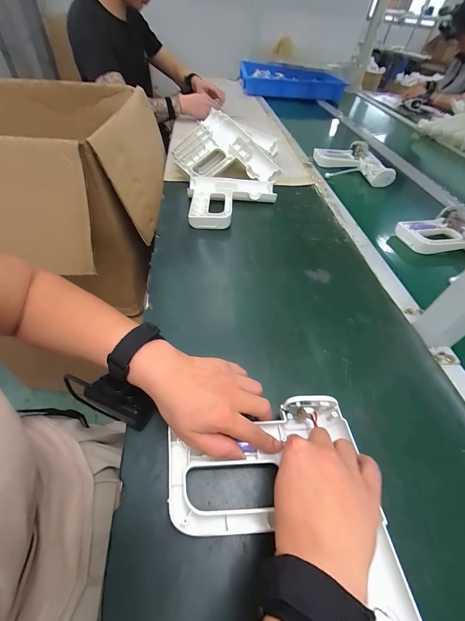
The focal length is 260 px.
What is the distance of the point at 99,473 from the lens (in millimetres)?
316

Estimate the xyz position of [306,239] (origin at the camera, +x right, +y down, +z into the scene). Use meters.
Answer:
(0.154, -0.150, 0.541)

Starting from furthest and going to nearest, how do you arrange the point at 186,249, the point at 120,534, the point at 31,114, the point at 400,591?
1. the point at 31,114
2. the point at 186,249
3. the point at 120,534
4. the point at 400,591

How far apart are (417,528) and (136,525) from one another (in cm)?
26.3

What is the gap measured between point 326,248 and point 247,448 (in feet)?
1.365

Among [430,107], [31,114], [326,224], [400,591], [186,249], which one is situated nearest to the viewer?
[400,591]

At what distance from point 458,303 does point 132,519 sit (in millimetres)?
432

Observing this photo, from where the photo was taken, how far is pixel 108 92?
66.6cm

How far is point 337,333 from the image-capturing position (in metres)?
0.390

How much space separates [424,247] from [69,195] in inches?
27.24

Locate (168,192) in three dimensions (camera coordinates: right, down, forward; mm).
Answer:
(-158, -295, 640)

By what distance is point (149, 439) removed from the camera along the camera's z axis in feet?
0.902

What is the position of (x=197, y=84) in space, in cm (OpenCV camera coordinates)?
(-14.0, -90.0, 101.6)

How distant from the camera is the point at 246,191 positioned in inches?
23.82

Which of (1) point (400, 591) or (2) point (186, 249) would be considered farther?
(2) point (186, 249)

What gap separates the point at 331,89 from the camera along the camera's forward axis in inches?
53.28

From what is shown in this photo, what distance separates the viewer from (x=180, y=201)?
23.17 inches

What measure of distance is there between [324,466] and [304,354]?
0.588ft

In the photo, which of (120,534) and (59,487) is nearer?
(120,534)

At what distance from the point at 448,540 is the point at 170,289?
0.423 m

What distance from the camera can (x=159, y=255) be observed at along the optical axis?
0.470 m

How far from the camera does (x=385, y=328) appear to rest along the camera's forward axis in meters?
0.399

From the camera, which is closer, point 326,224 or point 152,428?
point 152,428
